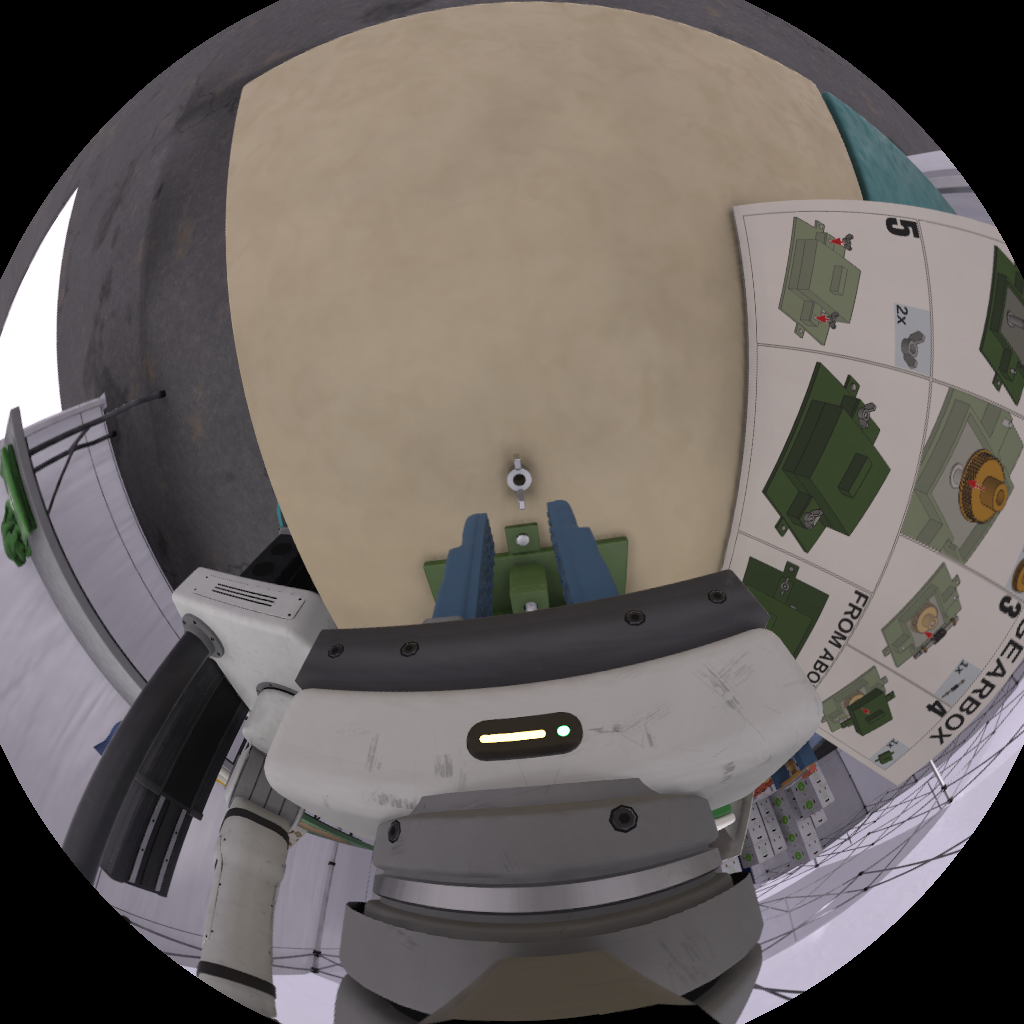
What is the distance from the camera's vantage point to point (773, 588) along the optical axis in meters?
0.220

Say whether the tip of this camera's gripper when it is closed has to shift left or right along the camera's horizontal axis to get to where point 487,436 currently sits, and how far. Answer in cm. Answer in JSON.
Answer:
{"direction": "left", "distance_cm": 2.0}

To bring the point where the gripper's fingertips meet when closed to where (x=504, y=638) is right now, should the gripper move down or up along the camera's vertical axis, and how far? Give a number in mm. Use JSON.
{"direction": "down", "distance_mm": 21}

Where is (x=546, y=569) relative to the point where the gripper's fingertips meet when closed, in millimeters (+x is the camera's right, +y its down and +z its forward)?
(23, 38, 92)

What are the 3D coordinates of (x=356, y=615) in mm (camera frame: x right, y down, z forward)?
(-147, 98, 288)

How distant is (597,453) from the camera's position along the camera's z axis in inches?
8.84

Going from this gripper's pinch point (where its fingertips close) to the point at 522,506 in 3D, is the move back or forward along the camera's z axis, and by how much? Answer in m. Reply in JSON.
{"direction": "forward", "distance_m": 0.055}

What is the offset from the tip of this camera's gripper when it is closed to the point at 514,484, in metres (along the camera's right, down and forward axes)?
(-0.002, -0.024, 0.059)

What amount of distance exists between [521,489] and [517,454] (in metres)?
0.026

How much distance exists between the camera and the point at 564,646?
0.064m

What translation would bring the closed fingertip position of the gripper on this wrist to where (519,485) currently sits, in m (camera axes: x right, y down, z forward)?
(0.001, -0.024, 0.061)

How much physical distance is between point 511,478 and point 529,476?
0.012 metres

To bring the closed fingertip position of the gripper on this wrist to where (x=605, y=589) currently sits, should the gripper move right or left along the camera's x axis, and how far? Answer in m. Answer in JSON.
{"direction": "right", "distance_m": 0.024}

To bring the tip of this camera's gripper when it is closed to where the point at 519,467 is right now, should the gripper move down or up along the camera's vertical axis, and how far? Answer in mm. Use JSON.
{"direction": "up", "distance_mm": 34}

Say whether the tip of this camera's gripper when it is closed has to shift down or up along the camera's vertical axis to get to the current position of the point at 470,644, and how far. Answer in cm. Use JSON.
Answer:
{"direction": "down", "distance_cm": 2.2}

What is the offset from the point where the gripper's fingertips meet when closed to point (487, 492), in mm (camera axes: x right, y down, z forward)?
(-21, -20, 72)

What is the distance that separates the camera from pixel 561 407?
0.691 ft

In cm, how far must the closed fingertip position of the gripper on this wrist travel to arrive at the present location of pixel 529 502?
7.8

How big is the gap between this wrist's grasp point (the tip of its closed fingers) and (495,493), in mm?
77
